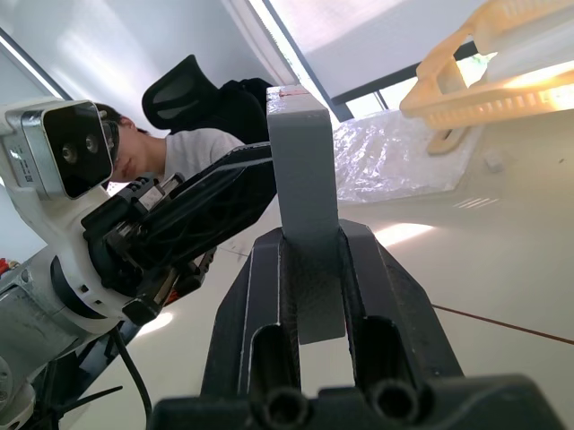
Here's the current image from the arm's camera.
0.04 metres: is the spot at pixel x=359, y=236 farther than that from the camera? yes
